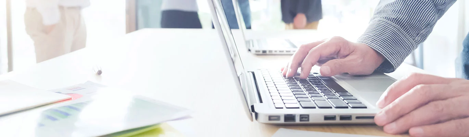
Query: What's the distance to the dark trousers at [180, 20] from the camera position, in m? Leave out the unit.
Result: 3.44
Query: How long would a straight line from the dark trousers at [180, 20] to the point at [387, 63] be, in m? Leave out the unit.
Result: 2.67
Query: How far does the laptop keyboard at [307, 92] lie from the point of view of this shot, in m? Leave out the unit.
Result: 0.67
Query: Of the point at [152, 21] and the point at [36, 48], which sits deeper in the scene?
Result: point at [152, 21]
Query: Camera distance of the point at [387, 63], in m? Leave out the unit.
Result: 0.92
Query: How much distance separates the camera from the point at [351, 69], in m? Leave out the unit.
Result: 0.86
